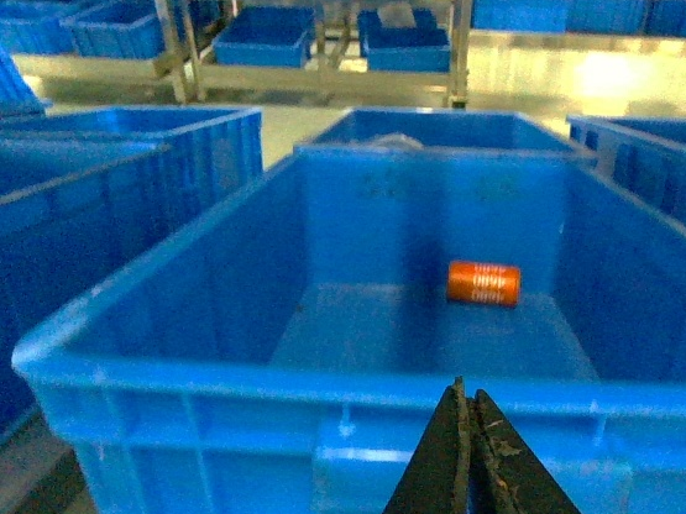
[request] If you stood in front of the camera, facing it, which way, left or right, would you turn your head to look straight at the orange cap seen at (474,282)?
[reply] Left.
[request] Want the orange cap seen at (474,282) farther from the image centre? Push it from which side, left or right?
[reply] Left.
